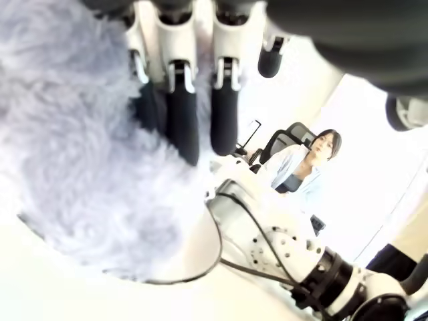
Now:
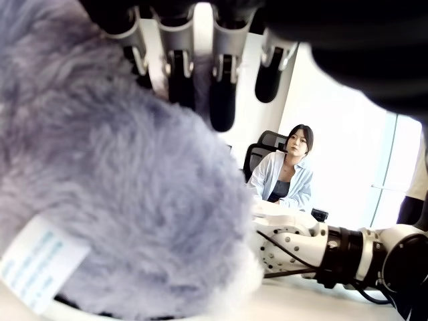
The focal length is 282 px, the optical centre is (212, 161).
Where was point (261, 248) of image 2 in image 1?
[254, 240]
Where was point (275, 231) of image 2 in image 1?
[274, 228]
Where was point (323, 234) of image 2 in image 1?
[318, 252]
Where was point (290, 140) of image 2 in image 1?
[318, 140]
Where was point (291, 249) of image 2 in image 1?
[282, 253]
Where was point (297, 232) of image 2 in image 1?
[294, 237]
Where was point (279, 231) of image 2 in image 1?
[278, 230]
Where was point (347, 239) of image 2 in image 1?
[337, 267]
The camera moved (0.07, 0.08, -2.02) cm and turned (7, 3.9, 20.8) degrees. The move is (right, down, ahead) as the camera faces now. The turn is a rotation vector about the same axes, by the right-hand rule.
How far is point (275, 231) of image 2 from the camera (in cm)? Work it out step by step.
In image 1: (274, 228)
Lens distortion: small
Without the rotation = (274, 228) rotated by (-7, -3.9, -20.8) degrees = (282, 240)
Shift in y = 240 − 231 = 9 px, too small to triangulate
Depth ≈ 24.4 cm
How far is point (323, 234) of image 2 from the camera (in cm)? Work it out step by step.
In image 1: (318, 252)
Lens distortion: too large to triangulate
Depth ≈ 23.9 cm
